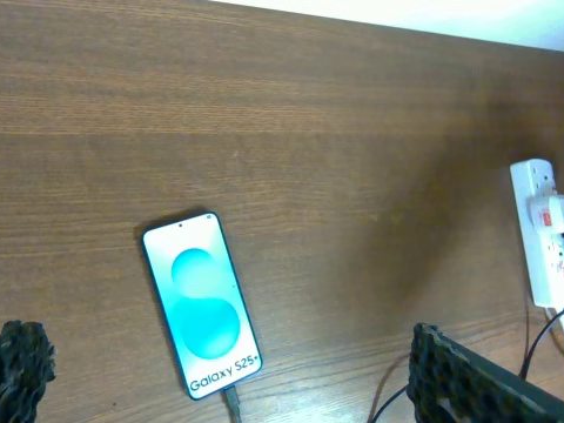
A grasp on the phone requires a jaw opening of about 2.9 inches.
Of the phone and the white plug block at (x=545, y=246), the camera is closer to the phone.
The overall length of the phone works out to 6.2 inches.
